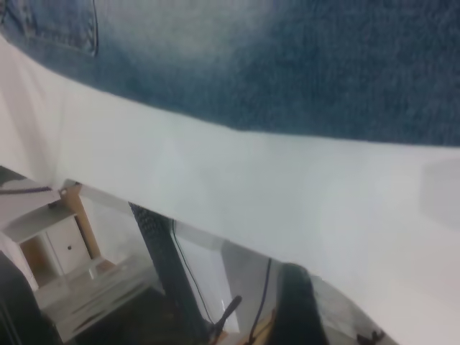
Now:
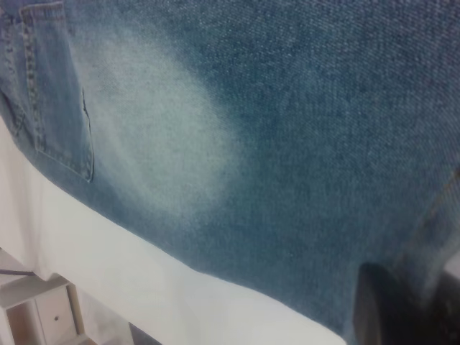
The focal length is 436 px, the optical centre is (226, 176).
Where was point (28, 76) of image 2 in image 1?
out of view
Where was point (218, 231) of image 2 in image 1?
[263, 73]
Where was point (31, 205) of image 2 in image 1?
[31, 109]
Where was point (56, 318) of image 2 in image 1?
[69, 248]
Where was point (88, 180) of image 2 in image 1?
[92, 54]
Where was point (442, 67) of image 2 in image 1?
out of view
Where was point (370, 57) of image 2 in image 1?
out of view
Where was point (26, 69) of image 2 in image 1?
out of view
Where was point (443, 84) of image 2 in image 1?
out of view
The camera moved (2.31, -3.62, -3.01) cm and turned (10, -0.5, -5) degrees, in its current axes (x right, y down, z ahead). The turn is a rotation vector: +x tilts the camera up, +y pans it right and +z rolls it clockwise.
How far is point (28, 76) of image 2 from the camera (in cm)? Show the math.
Same point in image 1: out of view, so can't triangulate
Depth ~ 35.7 cm
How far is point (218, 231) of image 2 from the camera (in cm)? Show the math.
Same point in image 1: (263, 73)
Lens distortion: small
Without the rotation = (263, 73) rotated by (-10, 0.5, 5) degrees = (271, 154)
Disparity in y = 154 - 231 = -77 px
Pixels from centre = 154 - 176 = -22 px
Depth = (focal length * move down - pixels from centre * move ahead) / disparity = (436 * (-3.62) - (-22) * (-3.01)) / (-77) = (-1578.32 - 66.22) / (-77) = -1644.54 / (-77) = 21.4 cm
